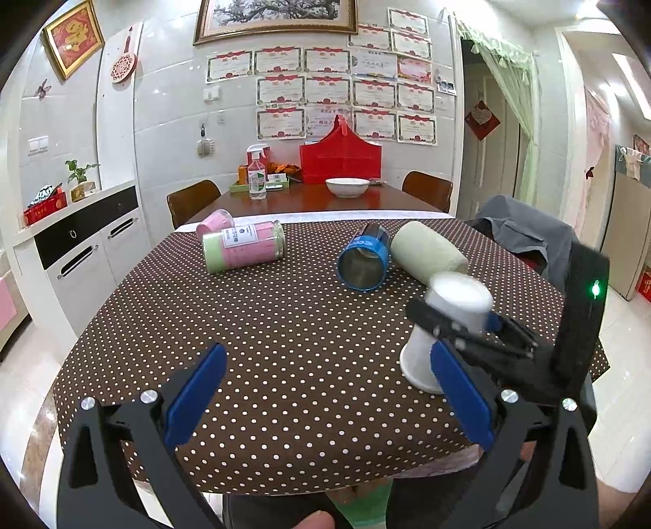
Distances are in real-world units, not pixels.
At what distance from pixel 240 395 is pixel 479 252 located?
508 mm

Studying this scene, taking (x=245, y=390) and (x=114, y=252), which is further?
(x=114, y=252)

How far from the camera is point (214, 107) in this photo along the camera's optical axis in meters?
1.09

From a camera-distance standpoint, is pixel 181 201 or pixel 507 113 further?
pixel 507 113

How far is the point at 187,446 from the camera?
0.14 metres

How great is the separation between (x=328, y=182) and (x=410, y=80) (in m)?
1.01

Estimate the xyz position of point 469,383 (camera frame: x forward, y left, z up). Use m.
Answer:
(0.072, -0.051, -0.039)

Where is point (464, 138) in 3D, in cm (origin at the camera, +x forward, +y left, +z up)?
(201.3, -140.5, 137.5)

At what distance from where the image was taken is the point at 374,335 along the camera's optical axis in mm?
268

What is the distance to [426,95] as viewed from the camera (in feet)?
3.90

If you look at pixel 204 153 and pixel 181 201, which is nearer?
pixel 181 201

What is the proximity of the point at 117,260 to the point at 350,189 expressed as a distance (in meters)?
1.30

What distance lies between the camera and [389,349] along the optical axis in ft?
0.81

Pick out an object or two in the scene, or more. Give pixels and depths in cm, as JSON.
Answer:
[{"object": "grey-draped chair", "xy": [525, 240], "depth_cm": 61.4}, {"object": "blue can", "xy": [362, 265], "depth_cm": 33.6}, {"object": "pink cup", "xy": [214, 222], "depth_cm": 48.7}, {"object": "pink-and-green jar", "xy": [244, 248], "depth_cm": 37.8}, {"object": "pale green cylinder", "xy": [427, 252], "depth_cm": 32.4}]

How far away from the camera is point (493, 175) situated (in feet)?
6.10

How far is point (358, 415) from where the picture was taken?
181 millimetres

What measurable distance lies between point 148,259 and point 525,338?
62.6cm

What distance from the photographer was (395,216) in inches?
26.48
